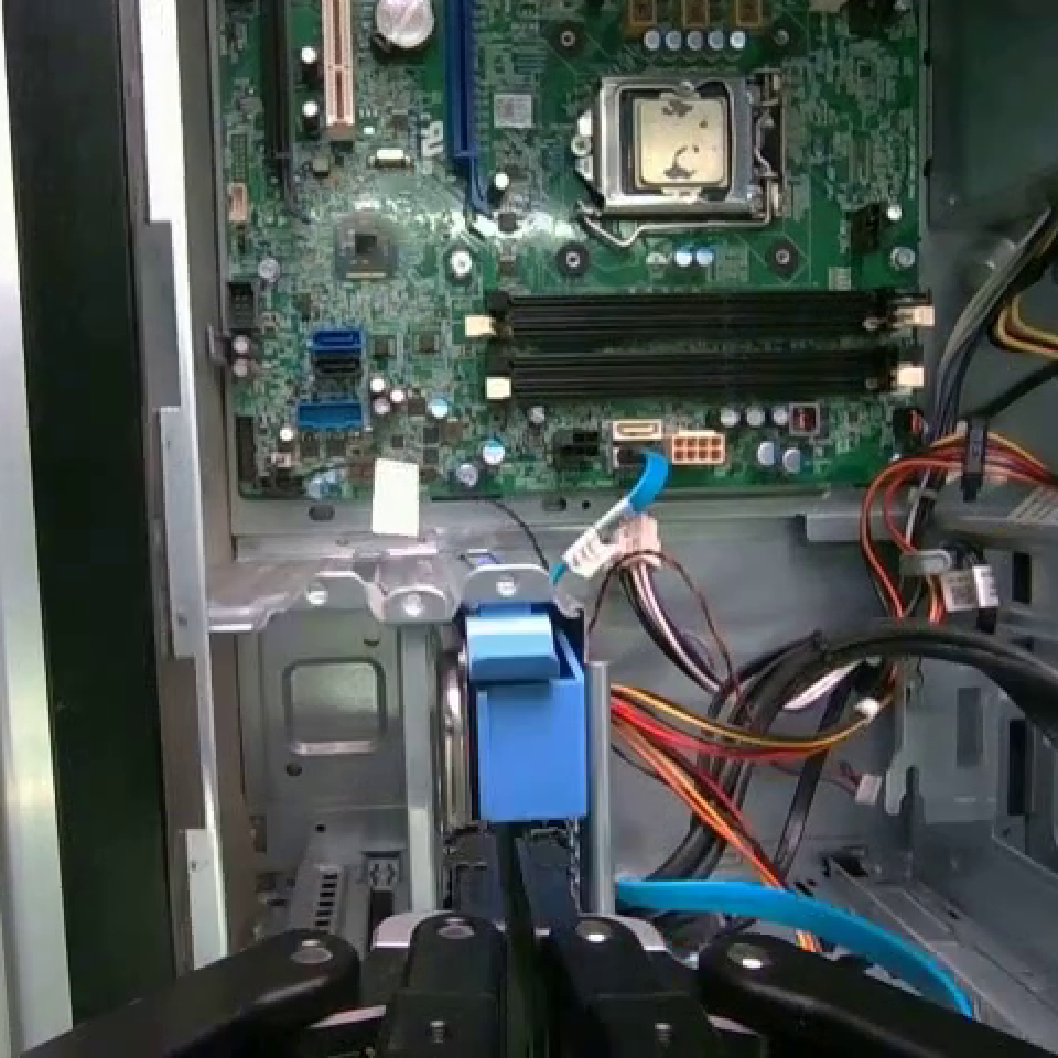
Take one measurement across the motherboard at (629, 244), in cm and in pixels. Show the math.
Physical span ≈ 24.3 cm
Edges: (228, 250), (918, 241)
Span in pixels = √((918 - 228)² + (250 - 241)²) = 690 px
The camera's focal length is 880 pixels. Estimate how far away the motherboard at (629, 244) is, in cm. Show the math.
Distance from the camera = focal length · physical span / span in pixels = 880 · 24.3 / 690 = 31.0 cm
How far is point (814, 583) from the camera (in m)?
0.328
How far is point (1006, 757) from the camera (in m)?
0.327
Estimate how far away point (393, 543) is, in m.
0.258
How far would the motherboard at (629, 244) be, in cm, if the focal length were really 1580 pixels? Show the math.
Distance from the camera = focal length · physical span / span in pixels = 1580 · 24.3 / 690 = 55.6 cm
